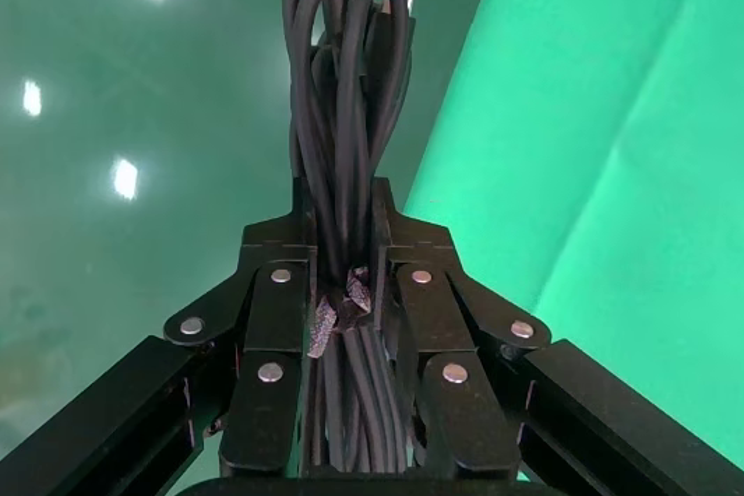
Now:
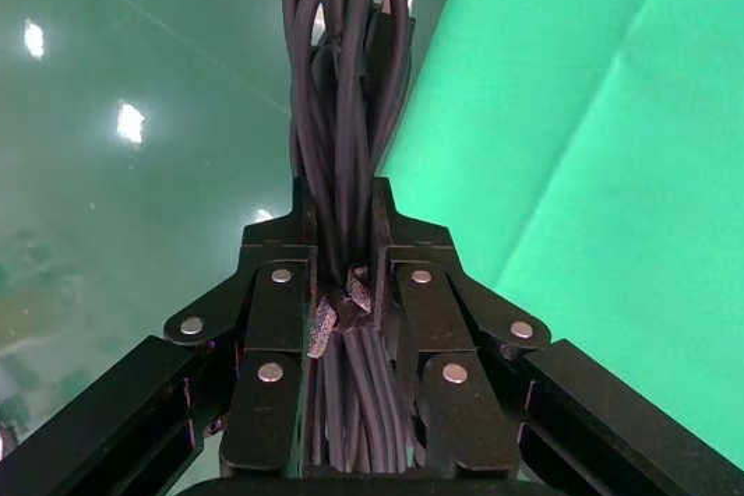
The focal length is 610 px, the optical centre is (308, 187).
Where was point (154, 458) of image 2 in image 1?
on the gripper
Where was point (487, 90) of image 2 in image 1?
[489, 175]
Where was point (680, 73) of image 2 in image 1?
[677, 165]
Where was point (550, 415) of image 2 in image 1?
on the gripper
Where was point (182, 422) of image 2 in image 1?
on the gripper
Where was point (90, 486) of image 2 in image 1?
on the gripper
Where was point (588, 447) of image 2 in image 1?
on the gripper
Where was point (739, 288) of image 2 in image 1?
out of view
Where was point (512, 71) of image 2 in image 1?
[513, 158]
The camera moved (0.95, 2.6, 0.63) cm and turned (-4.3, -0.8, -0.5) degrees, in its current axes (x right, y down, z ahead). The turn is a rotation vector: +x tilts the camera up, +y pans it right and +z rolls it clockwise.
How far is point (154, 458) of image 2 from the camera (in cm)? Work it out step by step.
Match in image 1: it moves with the camera, so can't triangulate
Depth ≈ 9.4 cm
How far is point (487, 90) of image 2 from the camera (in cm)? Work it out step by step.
Match in image 1: (489, 175)
Lens distortion: small
With the camera's turn undone = (489, 175) rotated by (4.3, 0.8, 0.5) degrees = (499, 131)
Disparity in y = 131 - 90 = 41 px
Pixels from centre = 131 - 187 = -56 px
Depth = (focal length * move down - pixels from centre * move ahead) / disparity = (610 * 2.6 - (-56) * 0.63) / 41 = (1586 - (-35.28)) / 41 = 1621.28 / 41 = 39.5 cm
